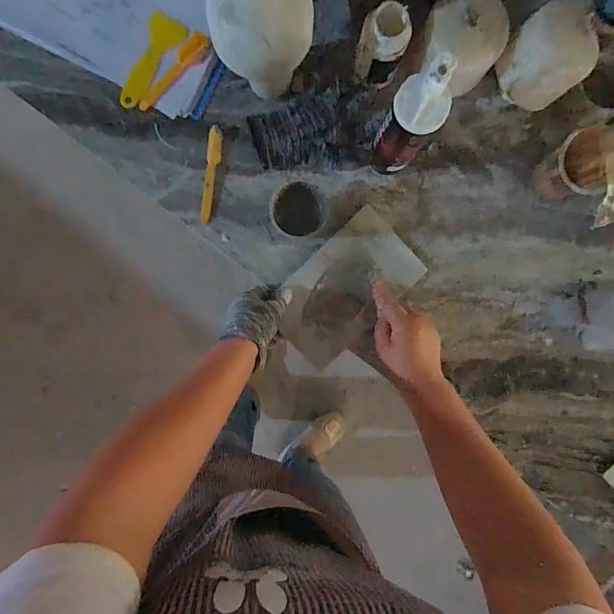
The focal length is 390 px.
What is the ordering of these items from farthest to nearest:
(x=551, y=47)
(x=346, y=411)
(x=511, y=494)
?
1. (x=346, y=411)
2. (x=551, y=47)
3. (x=511, y=494)

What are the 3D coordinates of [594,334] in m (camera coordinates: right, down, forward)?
(0.399, 0.039, 0.548)

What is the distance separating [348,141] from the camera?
0.526m

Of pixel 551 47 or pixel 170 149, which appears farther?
pixel 170 149

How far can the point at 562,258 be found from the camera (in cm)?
54.1

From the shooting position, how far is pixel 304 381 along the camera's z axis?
1.241 metres

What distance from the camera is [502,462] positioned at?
0.416 metres

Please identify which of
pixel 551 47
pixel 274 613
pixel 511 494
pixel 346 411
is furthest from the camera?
pixel 346 411

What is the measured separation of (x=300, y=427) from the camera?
123.7 centimetres

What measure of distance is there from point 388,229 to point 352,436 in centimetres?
84.3

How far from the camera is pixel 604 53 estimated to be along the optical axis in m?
0.523

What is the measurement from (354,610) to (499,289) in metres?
0.432

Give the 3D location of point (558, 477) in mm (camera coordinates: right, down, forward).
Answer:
(361, 246, 561)

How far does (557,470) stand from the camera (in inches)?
22.06

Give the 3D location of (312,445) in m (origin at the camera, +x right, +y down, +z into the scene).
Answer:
(0.018, 0.429, 1.200)

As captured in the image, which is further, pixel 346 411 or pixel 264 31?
pixel 346 411

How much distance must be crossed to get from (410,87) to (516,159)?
23.9 cm

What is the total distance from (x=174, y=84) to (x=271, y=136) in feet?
0.463

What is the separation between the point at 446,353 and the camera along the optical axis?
0.546m

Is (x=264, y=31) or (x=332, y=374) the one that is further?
(x=332, y=374)

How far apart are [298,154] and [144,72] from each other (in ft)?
0.736

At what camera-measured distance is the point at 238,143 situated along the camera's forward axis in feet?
1.728

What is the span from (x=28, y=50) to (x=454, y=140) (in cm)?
56.5
